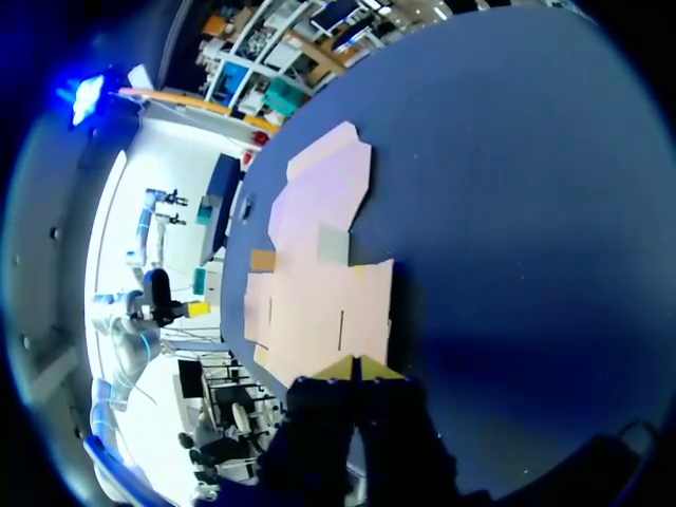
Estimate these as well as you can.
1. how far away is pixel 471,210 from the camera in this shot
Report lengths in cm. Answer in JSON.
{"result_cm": 14.9}
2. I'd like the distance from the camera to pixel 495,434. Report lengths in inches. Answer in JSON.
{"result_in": 4.0}
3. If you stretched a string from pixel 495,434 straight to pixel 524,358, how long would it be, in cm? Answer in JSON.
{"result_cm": 6.2}
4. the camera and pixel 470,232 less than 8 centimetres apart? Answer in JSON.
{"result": false}
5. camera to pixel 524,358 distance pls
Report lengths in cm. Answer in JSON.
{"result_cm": 10.5}
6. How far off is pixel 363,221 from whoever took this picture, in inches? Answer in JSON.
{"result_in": 9.2}
